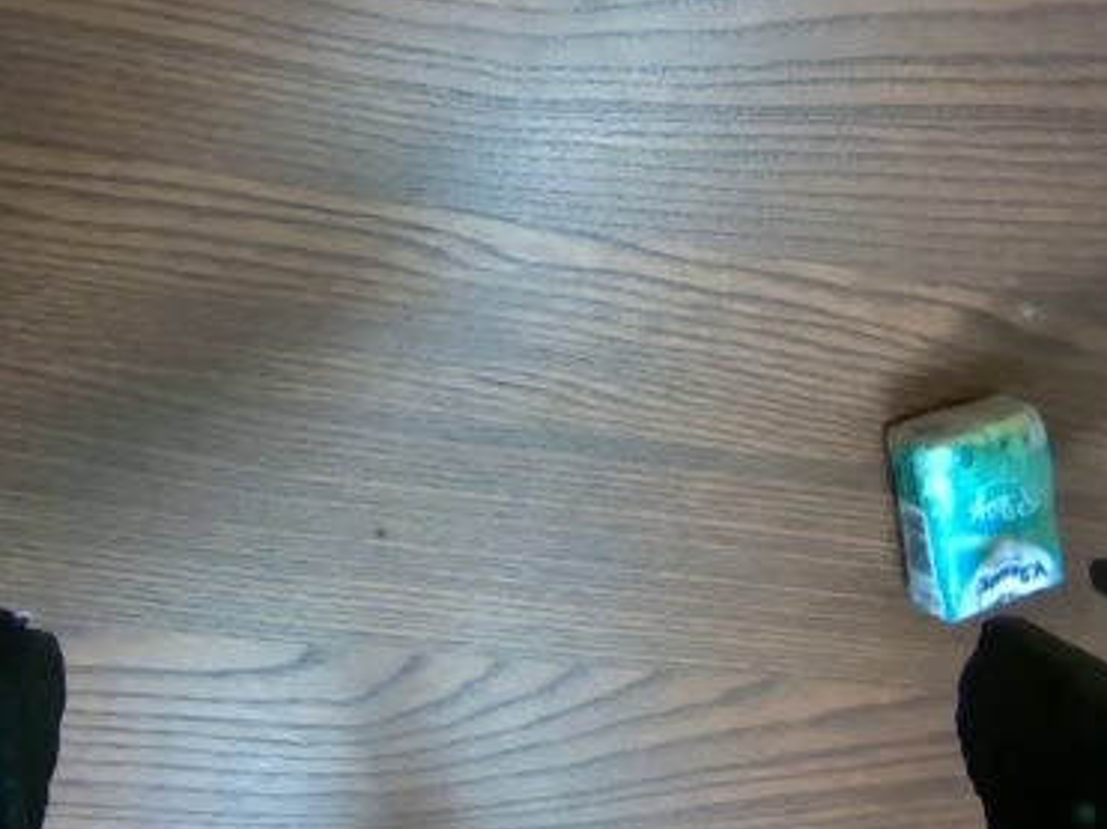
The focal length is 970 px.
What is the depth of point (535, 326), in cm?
34.1
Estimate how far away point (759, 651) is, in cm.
38.0
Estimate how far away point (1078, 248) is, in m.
0.37
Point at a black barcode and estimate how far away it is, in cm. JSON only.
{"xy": [911, 514], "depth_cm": 36.3}
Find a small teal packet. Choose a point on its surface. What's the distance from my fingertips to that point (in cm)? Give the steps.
Where the fingertips would meet: pixel (491, 656), depth ≈ 9.5 cm
Small teal packet: pixel (971, 457), depth ≈ 34.6 cm
Ahead = object depth − fingertip depth = 34.6 − 9.5 = 25.1 cm
Right of the fingertips ≈ 16.9 cm
Down from the fingertips ≈ 1.8 cm
Straight-line distance = √(ahead² + right² + down²) = √(25.1² + 16.9² + 1.8²) = 30.3 cm
